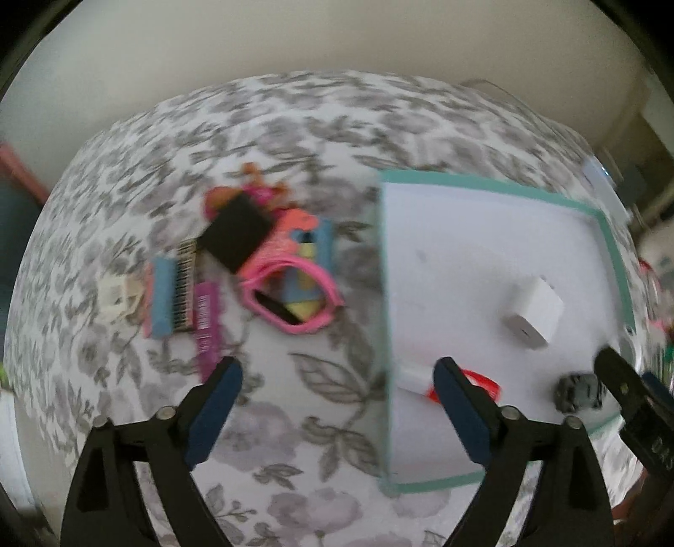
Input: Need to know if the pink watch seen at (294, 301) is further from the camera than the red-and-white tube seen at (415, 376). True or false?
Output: True
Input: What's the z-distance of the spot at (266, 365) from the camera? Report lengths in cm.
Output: 17.6 centimeters
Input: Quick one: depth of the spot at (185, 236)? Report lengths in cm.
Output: 21.7 centimeters
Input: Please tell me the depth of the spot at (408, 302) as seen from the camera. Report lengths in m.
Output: 0.182 meters
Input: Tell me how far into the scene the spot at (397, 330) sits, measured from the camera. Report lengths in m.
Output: 0.176 meters
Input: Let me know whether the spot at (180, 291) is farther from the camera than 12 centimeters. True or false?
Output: True
